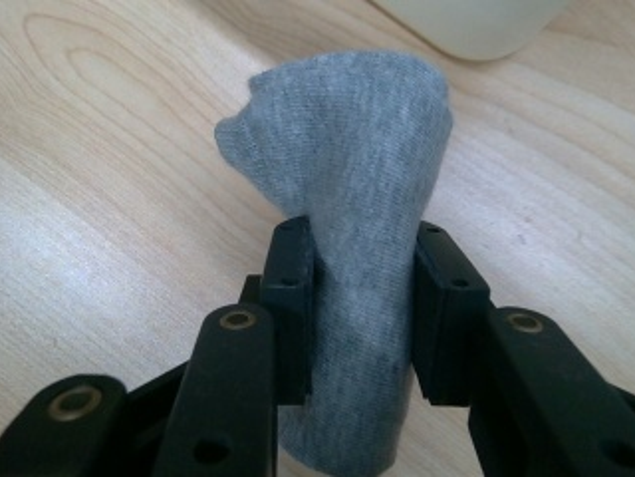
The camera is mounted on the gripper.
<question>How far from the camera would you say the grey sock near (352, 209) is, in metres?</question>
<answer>0.081</answer>
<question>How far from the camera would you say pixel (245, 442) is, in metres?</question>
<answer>0.048</answer>
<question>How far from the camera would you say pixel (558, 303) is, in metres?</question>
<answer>0.156</answer>
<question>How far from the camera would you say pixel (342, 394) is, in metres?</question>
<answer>0.085</answer>
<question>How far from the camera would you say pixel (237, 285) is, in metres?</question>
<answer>0.155</answer>
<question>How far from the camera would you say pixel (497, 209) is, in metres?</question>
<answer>0.159</answer>
